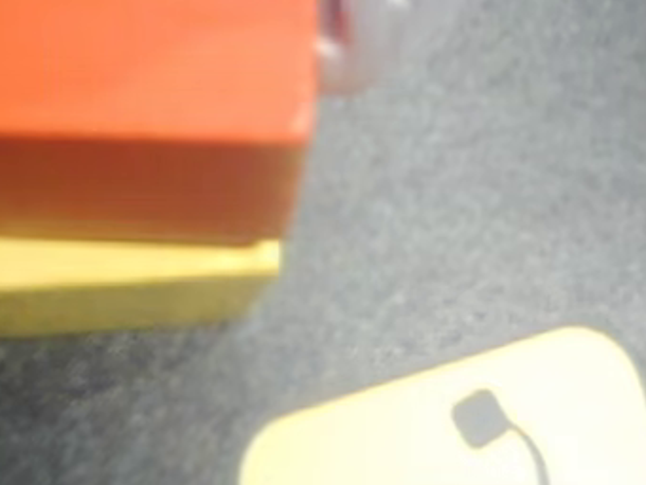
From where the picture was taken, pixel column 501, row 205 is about 11.8 cm away.
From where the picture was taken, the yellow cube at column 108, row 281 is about 9.5 cm away.
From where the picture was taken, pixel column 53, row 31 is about 7.9 cm away.
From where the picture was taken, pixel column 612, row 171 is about 12.0 cm away.
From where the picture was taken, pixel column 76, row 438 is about 10.7 cm away.
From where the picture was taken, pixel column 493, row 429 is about 11.3 cm away.
